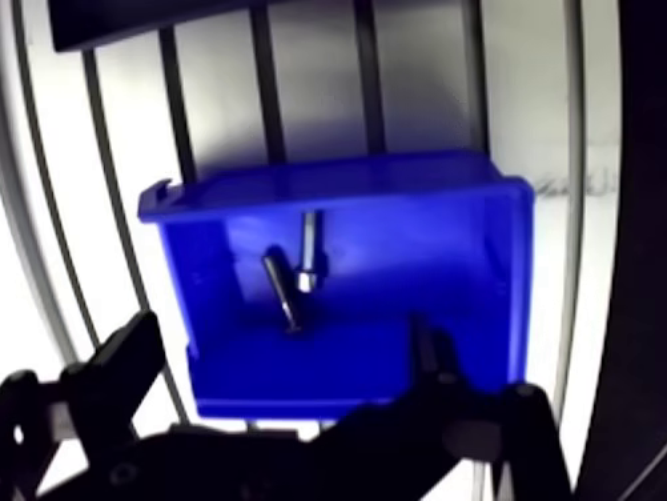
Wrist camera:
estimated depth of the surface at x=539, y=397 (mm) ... 109
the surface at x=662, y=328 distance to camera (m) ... 1.19
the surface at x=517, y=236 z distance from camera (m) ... 0.18
